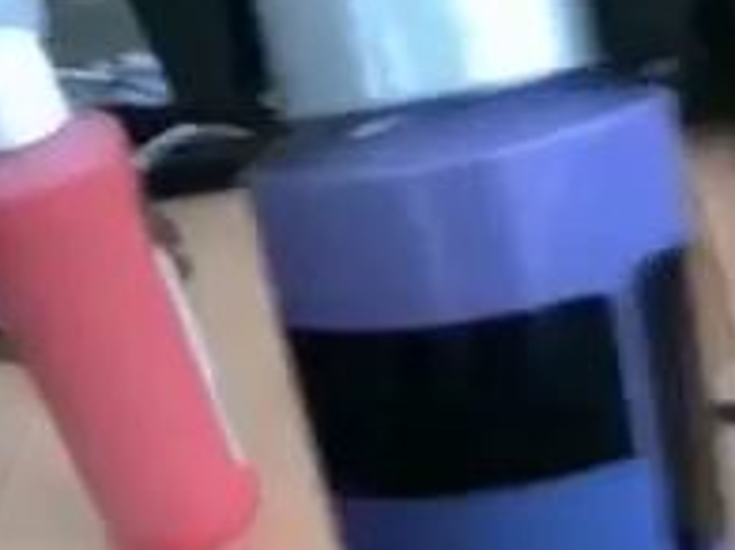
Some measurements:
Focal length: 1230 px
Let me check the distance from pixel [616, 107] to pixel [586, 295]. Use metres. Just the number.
0.014
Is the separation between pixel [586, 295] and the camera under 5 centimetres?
No.
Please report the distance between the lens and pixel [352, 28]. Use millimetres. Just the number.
88
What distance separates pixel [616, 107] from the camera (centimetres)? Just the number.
8.9
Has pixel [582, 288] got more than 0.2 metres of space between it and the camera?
No.
